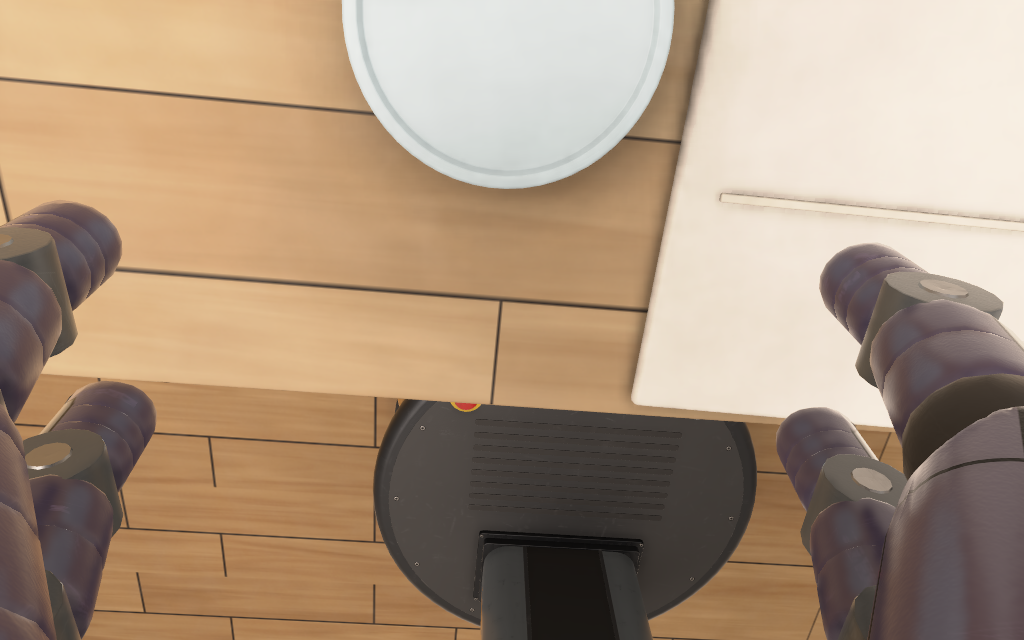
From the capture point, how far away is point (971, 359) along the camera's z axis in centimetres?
9.2

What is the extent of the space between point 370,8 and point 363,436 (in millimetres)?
1089

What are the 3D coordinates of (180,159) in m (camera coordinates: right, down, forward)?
(-0.143, -0.069, 0.276)

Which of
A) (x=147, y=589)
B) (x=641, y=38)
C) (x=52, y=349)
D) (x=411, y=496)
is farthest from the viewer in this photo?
(x=147, y=589)

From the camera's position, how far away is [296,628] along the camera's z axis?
1.44 meters

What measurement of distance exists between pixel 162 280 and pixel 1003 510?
31.9 cm

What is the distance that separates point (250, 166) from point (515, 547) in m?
0.83

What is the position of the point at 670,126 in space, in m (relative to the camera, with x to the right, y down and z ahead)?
(0.068, -0.083, 0.275)

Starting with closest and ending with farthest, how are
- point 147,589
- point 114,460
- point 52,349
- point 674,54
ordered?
point 52,349, point 114,460, point 674,54, point 147,589

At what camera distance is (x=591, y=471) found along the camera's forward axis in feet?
3.13

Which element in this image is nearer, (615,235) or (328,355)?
(615,235)

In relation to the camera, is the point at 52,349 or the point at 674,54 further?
the point at 674,54

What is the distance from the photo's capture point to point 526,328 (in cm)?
31.3

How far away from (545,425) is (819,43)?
2.350 feet

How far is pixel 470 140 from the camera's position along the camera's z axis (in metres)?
0.24

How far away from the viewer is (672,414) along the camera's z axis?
0.34 m

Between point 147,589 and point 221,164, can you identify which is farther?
point 147,589

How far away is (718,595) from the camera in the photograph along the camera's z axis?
1.42 metres

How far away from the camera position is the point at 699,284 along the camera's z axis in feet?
0.97

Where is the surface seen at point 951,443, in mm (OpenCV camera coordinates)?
(51, 14, 75)

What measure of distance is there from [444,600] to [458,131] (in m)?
0.98

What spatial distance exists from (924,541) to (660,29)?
201 mm

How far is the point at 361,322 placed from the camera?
1.016 ft
